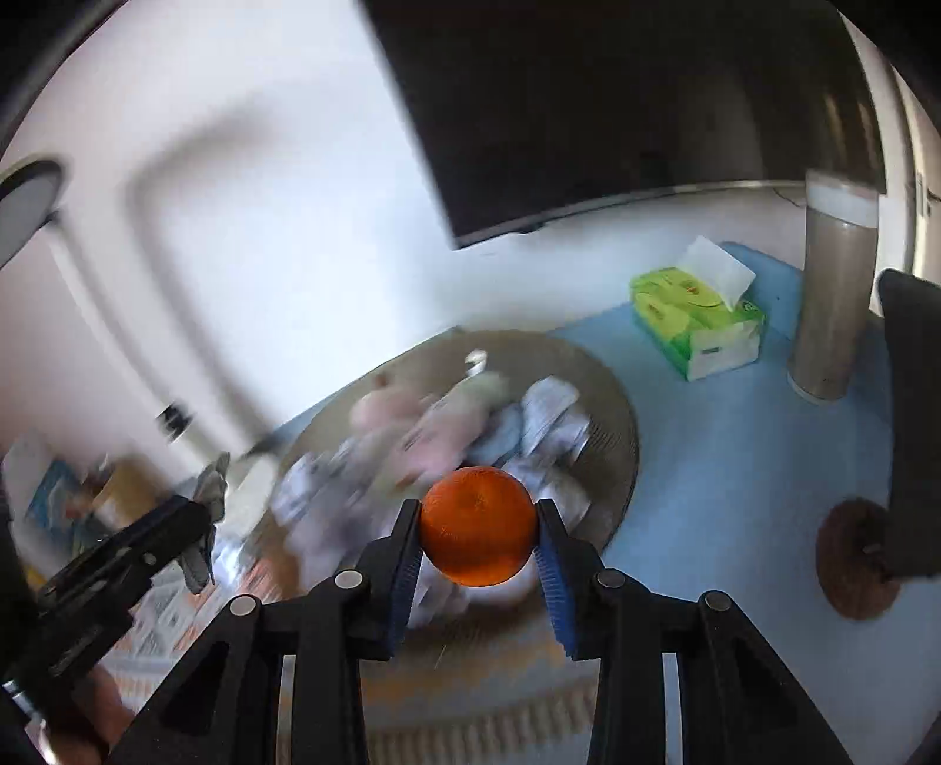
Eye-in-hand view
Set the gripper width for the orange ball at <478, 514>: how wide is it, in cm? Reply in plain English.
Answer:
Best guess: 3.5 cm.
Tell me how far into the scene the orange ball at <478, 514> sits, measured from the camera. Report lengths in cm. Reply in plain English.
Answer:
About 10.0 cm.
